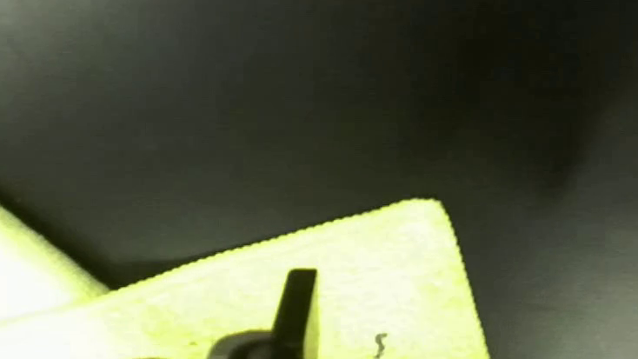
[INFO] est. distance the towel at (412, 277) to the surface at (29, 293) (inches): 5.0
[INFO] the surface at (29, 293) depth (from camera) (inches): 8.6
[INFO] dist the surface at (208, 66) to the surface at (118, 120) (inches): 1.4
